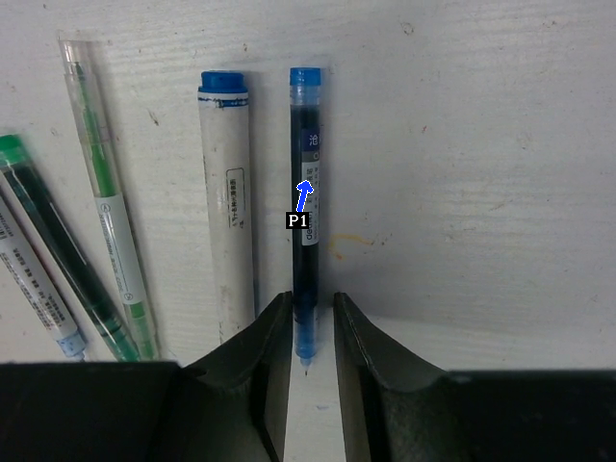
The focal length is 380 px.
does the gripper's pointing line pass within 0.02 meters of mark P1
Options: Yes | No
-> No
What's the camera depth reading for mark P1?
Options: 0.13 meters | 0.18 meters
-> 0.13 meters
